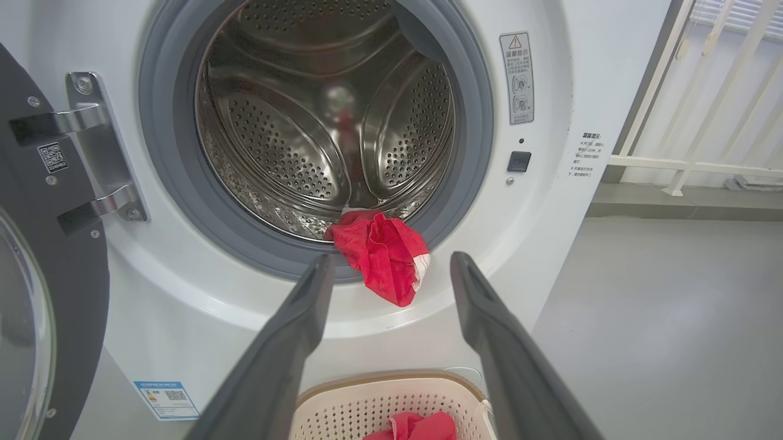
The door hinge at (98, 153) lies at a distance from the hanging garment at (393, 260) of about 0.289 metres.
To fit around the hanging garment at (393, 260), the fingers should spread 0.075 metres.
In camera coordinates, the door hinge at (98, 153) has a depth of 0.245 metres.
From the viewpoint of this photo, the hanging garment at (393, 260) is 0.333 metres away.
